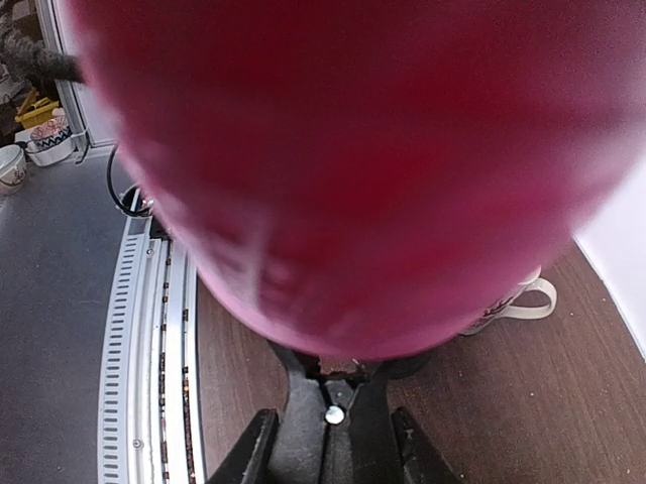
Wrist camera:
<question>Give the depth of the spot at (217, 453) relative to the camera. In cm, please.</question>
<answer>30.4cm</answer>
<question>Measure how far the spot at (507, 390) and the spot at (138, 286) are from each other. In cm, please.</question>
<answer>51.5cm</answer>
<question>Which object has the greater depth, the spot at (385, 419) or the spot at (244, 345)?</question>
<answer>the spot at (244, 345)</answer>
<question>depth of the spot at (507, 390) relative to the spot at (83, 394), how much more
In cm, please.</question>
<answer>6.2cm</answer>
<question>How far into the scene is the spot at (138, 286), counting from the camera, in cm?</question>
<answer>42.4cm</answer>
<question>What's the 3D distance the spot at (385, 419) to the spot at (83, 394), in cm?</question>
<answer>41.2cm</answer>
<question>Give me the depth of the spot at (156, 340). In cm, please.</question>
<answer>37.9cm</answer>
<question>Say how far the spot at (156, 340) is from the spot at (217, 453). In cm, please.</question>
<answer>15.9cm</answer>
